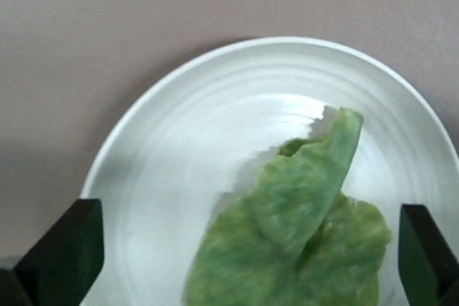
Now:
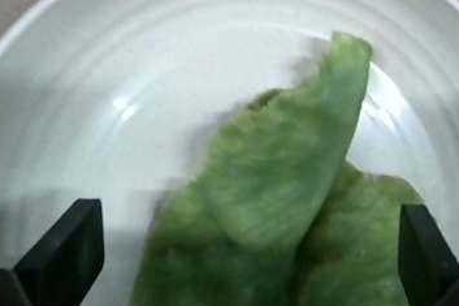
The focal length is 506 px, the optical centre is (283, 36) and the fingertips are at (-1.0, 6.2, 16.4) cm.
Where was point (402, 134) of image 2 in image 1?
[375, 173]
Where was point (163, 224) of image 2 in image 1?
[218, 222]
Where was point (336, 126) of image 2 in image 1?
[336, 169]
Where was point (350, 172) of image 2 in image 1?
[341, 197]
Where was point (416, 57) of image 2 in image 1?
[390, 124]
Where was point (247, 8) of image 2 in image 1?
[285, 84]
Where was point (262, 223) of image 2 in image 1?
[286, 227]
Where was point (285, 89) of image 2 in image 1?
[304, 140]
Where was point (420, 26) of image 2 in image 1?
[395, 106]
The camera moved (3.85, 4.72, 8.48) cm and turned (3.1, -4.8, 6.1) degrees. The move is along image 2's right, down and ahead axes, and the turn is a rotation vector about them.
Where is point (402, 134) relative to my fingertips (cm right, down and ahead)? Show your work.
Same point in image 1: (375, 173)
Lens distortion: small
Corrected for the turn = (375, 173) rotated by (-3.1, 4.8, -6.1) degrees = (438, 193)
Parallax in y = 193 - 134 = 59 px
Pixels from centre = 193 - 36 = 157 px
Depth = (focal length × move down - pixels from centre × move ahead) / parallax = (506 × 4.72 - 157 × 8.48) / 59 = (2388.32 - 1331.36) / 59 = 1056.96 / 59 = 17.9 cm
Right of the camera = (x - centre x) × depth / focal length = (402 - 283) × 17.9 / 506 = 4.2 cm
Down from the camera = (y - centre y) × depth / focal length = (134 - 36) × 17.9 / 506 = 3.5 cm
Offset = (right, down, depth) - fingertips = (4.2, 3.5, 17.9) - (-1.0, 6.2, 16.4) = (5.2, -2.7, 1.5) cm
Between the fingers? no
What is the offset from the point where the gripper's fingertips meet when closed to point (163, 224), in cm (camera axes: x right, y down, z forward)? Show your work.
Same point in image 1: (218, 222)
Lens distortion: small
Corrected for the turn = (218, 222) rotated by (-3.1, 4.8, -6.1) degrees = (282, 256)
Parallax in x = 282 - 163 = 119 px
Pixels from centre = 282 - 283 = -1 px
Depth = (focal length × move right - pixels from centre × move ahead) / parallax = (506 × 3.85 - (-1) × 8.48) / 119 = (1948.1 - (-8.48)) / 119 = 1956.58 / 119 = 16.4 cm
Right of the camera = (x - centre x) × depth / focal length = (163 - 283) × 16.4 / 506 = -3.9 cm
Down from the camera = (y - centre y) × depth / focal length = (224 - 36) × 16.4 / 506 = 6.1 cm
Offset = (right, down, depth) - fingertips = (-3.9, 6.1, 16.4) - (-1.0, 6.2, 16.4) = (-2.9, -0.1, 0.0) cm
Between the fingers? maybe
